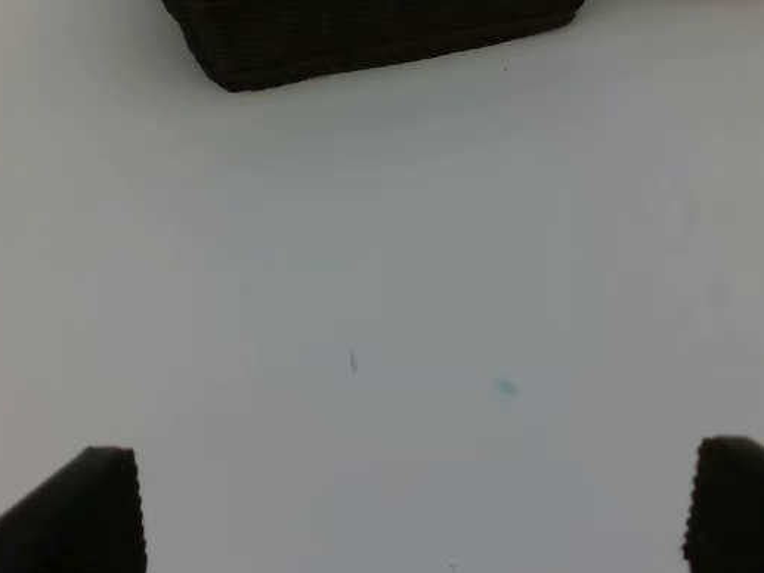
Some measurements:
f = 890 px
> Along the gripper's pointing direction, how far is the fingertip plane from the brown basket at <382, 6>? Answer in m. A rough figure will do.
0.40
